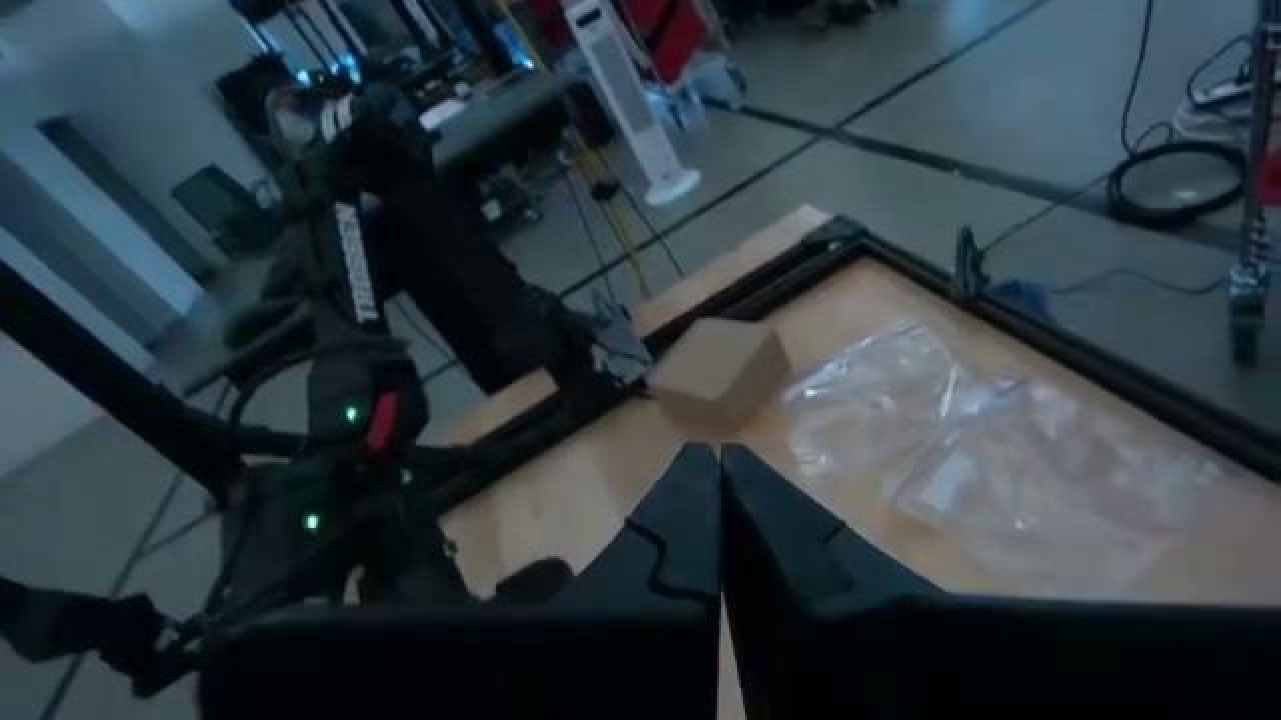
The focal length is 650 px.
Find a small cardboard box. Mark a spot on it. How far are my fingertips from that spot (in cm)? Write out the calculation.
Where the fingertips would meet: pixel (709, 474), depth ≈ 10.9 cm
Small cardboard box: pixel (723, 371), depth ≈ 63.5 cm
Ahead = object depth - fingertip depth = 63.5 - 10.9 = 52.6 cm
Right of the fingertips ≈ 6.5 cm
Down from the fingertips ≈ -1.1 cm
Straight-line distance = sqrt(ahead^2 + right^2 + down^2) = sqrt(52.6^2 + 6.5^2 + (-1.1)^2) = 53.0 cm
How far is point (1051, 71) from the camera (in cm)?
252.5
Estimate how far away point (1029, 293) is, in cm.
167.8
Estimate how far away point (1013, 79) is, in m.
2.606
